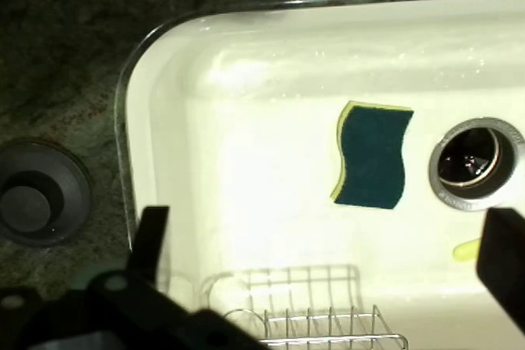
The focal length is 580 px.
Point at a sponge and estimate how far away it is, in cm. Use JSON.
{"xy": [372, 123], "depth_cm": 63.2}
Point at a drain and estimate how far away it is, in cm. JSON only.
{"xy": [480, 152], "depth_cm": 66.1}
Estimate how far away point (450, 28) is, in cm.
58.9
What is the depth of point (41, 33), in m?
0.39
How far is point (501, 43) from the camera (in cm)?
59.6
